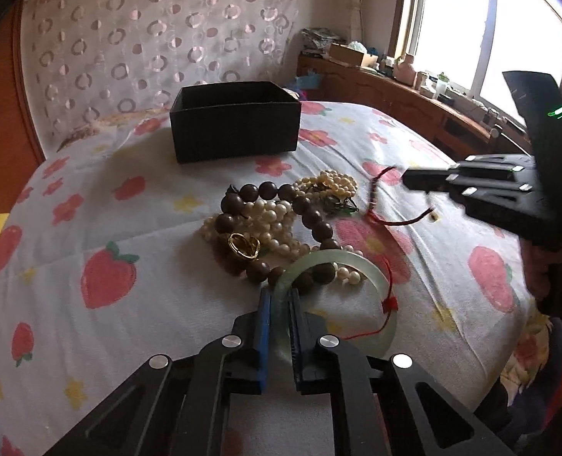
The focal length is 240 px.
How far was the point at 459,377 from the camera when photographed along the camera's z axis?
9.4cm

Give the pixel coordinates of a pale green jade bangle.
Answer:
(356, 259)

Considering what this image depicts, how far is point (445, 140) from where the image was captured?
1013 mm

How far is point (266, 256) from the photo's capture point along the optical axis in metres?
0.149

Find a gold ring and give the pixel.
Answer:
[243, 244]

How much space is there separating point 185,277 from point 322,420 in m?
0.112

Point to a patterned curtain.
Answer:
(156, 41)

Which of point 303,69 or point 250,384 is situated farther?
point 303,69

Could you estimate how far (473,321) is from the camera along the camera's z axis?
12.2cm

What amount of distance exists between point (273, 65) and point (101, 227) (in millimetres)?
2199

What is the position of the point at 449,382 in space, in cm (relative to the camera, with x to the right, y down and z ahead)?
(10.4, 9.3, 9.3)

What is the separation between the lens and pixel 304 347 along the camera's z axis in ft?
0.247

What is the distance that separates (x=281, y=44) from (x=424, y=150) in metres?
2.043

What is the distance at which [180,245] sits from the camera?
15.1 centimetres

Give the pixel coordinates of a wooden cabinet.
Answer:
[388, 95]

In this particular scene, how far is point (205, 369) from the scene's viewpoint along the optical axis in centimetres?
6.0

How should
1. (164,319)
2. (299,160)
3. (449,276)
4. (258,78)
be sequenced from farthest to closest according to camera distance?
(258,78) > (299,160) > (449,276) > (164,319)

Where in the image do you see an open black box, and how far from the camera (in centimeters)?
(236, 121), 20.3 centimeters

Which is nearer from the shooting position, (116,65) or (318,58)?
(116,65)

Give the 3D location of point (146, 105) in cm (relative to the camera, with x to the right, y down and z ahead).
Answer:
(-112.2, -103.7, 155.1)

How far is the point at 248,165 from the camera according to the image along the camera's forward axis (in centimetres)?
22.5

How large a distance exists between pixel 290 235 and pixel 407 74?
177.0 centimetres
